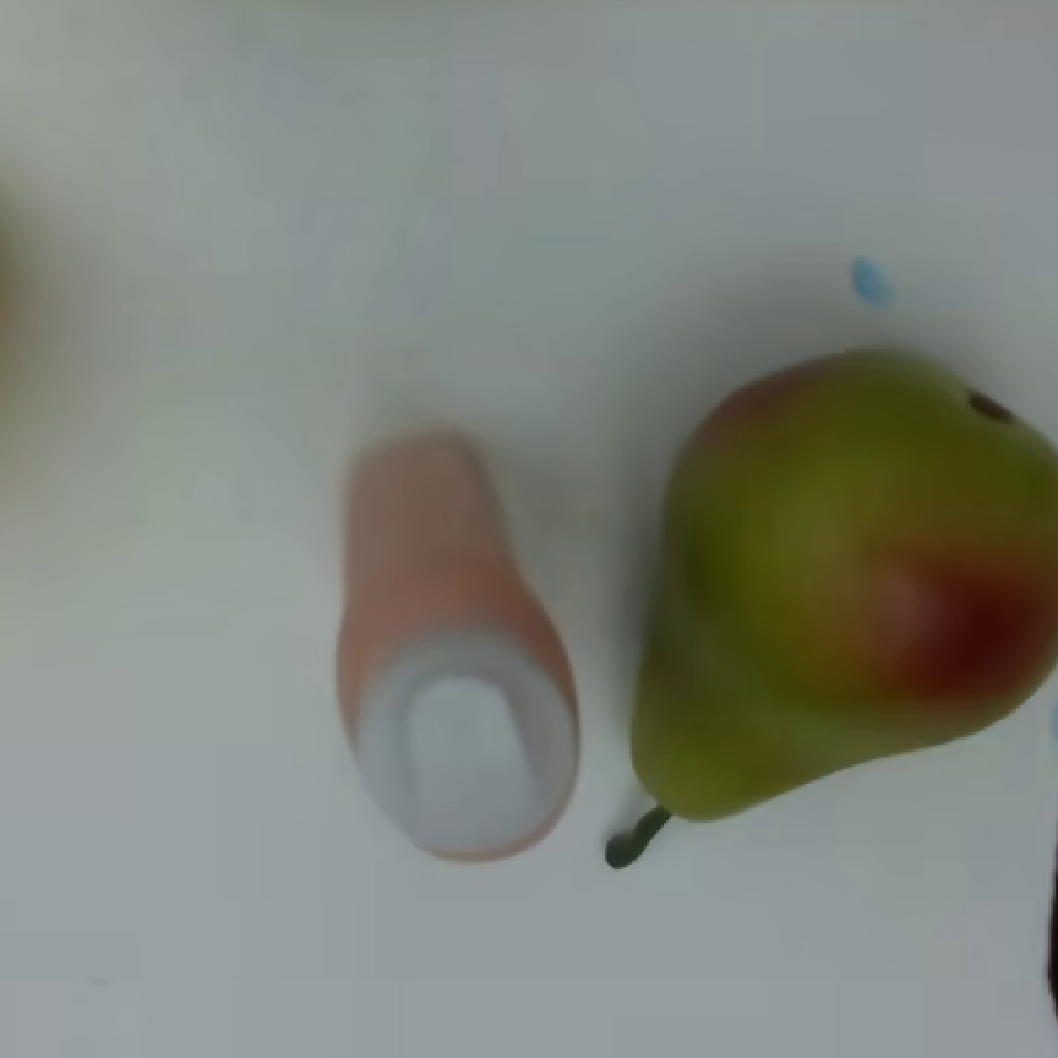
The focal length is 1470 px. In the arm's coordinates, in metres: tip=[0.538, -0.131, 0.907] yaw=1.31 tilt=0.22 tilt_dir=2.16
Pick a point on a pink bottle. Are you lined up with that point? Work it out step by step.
Pink bottle: at (456, 679)
Spot straight below the gripper: (341, 436)
Offset right in the picture ≈ 0.007 m
Offset up in the picture ≈ -0.012 m
Picture right, in the arm's axes = (cos(yaw), sin(yaw)) = (cos(1.31), sin(1.31)) = (0.258, 0.966)
Picture up, in the arm's axes = (-sin(yaw), cos(yaw)) = (-0.966, 0.258)
Move = offset right × picture right + offset up × picture up = 0.007 × (0.258, 0.966) + (-0.012) × (-0.966, 0.258) = (0.013, 0.004) m
Target = tip + move = (0.538, -0.131) + (0.013, 0.004) = (0.551, -0.127) m
Distance to move = √(0.013² + 0.004²) = 0.014 m
Lined up (within 0.02 m)? 0.014 < 0.02, so yes
